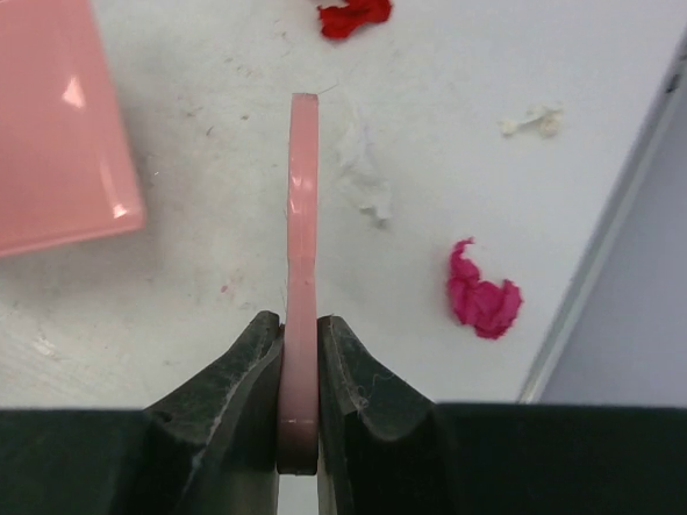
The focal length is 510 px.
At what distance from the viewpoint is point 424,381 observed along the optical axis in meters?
0.41

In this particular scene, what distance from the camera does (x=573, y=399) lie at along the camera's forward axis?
0.46m

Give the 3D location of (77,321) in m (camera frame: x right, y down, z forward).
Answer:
(-0.187, 0.045, 0.340)

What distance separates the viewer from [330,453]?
8.4cm

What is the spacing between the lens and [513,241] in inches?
17.37

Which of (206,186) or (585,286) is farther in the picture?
(585,286)

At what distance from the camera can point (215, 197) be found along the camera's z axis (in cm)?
37.1

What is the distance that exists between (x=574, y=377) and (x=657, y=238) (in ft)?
0.47

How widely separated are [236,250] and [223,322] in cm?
5.4

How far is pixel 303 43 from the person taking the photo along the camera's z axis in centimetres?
39.6

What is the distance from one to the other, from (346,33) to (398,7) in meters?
0.06

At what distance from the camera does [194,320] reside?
36.3 cm

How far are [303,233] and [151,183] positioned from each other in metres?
0.25

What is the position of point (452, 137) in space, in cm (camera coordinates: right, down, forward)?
(9.0, -10.0, 42.9)

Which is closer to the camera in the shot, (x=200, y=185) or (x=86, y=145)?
(x=86, y=145)

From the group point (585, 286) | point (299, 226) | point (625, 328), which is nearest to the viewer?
point (299, 226)

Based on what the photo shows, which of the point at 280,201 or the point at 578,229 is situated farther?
the point at 578,229

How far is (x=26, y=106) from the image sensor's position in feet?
0.83

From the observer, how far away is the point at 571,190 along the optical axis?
46.0cm

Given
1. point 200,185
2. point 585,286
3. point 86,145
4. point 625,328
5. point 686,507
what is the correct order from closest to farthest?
point 686,507, point 86,145, point 200,185, point 625,328, point 585,286

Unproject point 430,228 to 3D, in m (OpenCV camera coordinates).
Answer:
(0.070, -0.024, 0.419)

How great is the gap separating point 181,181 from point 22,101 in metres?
0.13
